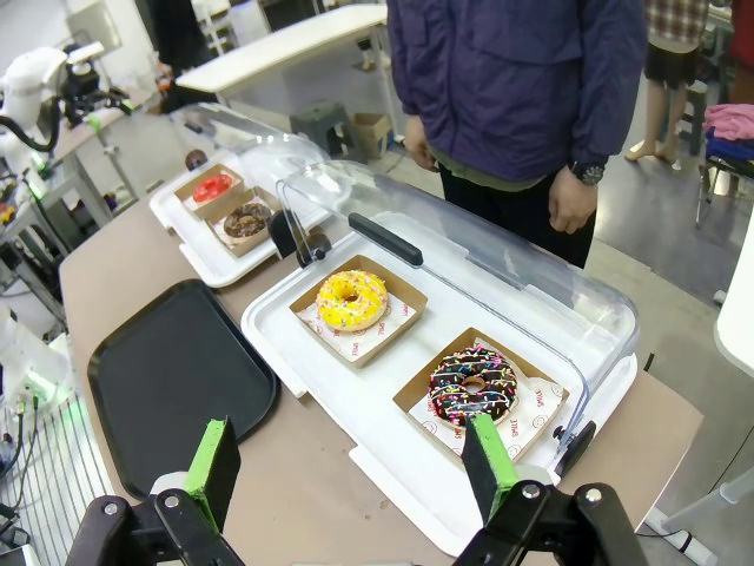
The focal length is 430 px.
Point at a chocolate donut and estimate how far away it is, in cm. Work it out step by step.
Location: (477, 366)
Edges: (428, 392), (515, 379)
Apparent size = sqrt((515 - 428)**2 + (392 - 379)**2) = 88 px
Actual size ~ 9.2 cm
Distance from the camera = focal length * actual size / apparent size = 430 * 9.2 / 88 = 45.0 cm
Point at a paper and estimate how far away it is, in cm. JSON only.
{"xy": [351, 344], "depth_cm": 53.2}
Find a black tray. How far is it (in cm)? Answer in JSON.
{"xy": [179, 368], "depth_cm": 57.7}
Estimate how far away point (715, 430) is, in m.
1.033
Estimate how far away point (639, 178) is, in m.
1.942
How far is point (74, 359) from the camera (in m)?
0.643
